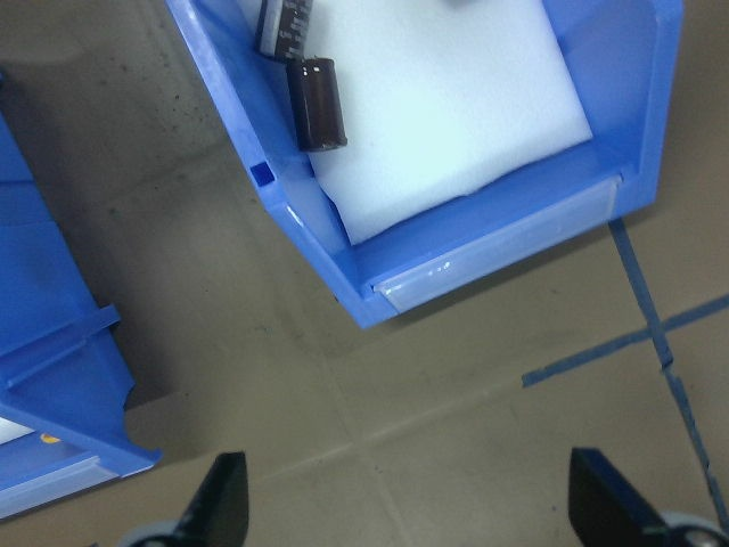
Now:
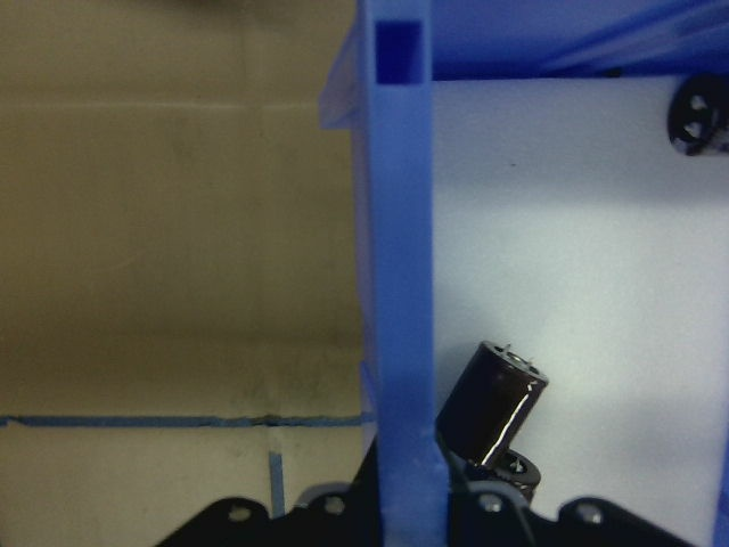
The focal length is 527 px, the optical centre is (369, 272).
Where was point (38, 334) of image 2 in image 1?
out of view
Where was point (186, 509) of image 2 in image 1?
out of view
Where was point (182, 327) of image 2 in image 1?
out of view
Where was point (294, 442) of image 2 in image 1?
out of view
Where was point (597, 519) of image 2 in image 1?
on the gripper
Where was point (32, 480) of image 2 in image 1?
out of view
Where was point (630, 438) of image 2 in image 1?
out of view
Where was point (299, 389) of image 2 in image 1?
out of view
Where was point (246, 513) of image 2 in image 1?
on the gripper
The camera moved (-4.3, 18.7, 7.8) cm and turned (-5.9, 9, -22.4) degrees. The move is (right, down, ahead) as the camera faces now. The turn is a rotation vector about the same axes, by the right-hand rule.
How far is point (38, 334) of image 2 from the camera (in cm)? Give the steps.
In image 1: out of view, so can't triangulate
Estimated depth ≈ 38.2 cm
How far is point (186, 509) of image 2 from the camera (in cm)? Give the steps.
In image 1: out of view, so can't triangulate
Estimated depth ≈ 42.7 cm
